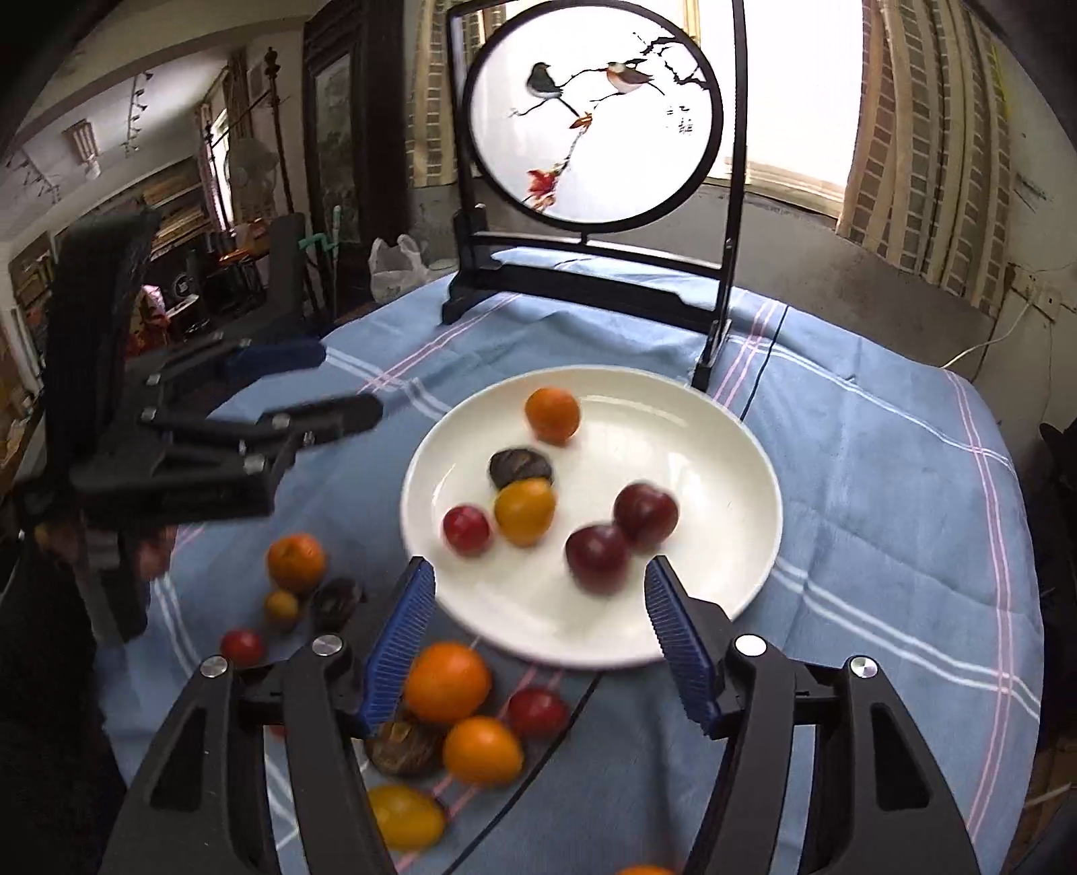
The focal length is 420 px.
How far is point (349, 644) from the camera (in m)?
0.075
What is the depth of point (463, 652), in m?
0.183
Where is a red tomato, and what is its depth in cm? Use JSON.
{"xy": [536, 712], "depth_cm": 16.9}
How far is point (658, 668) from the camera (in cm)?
19.6
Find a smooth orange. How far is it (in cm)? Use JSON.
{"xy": [551, 408], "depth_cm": 30.7}
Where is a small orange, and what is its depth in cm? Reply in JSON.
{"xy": [484, 754], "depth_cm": 15.1}
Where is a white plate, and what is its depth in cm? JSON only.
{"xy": [645, 427], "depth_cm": 33.2}
